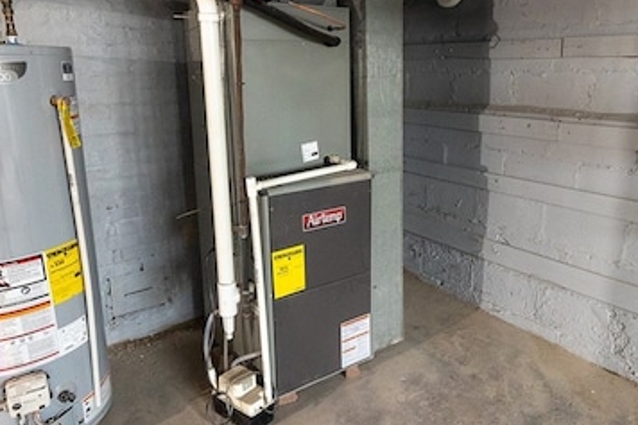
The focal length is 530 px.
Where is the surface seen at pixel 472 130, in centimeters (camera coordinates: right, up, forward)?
(82, 44, 276)

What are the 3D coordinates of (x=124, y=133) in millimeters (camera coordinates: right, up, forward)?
(-870, 361, 2434)

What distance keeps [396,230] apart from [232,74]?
1048mm

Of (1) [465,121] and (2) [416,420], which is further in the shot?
(1) [465,121]

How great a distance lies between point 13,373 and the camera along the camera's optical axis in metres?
1.75

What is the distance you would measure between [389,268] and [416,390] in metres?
0.54

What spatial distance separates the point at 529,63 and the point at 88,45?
196 cm

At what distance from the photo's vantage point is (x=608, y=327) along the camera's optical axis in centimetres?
230

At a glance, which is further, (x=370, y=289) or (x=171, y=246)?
(x=171, y=246)

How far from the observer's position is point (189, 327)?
2.80 meters

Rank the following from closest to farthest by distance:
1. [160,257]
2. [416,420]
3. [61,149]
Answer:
[61,149], [416,420], [160,257]

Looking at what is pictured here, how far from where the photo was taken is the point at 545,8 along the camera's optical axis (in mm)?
2287

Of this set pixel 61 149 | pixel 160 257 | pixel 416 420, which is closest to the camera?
pixel 61 149

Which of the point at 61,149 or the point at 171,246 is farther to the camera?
the point at 171,246

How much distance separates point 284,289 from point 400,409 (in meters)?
0.69

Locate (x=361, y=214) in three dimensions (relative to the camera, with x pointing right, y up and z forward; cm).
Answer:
(17, 0, 212)

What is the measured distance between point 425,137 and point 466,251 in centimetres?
71

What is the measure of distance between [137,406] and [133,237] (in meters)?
0.76

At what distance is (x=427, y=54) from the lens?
9.76 feet

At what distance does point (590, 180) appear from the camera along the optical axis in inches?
88.4

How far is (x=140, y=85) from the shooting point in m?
2.44

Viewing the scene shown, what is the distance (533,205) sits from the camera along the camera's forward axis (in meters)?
2.52

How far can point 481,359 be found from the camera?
8.09 ft
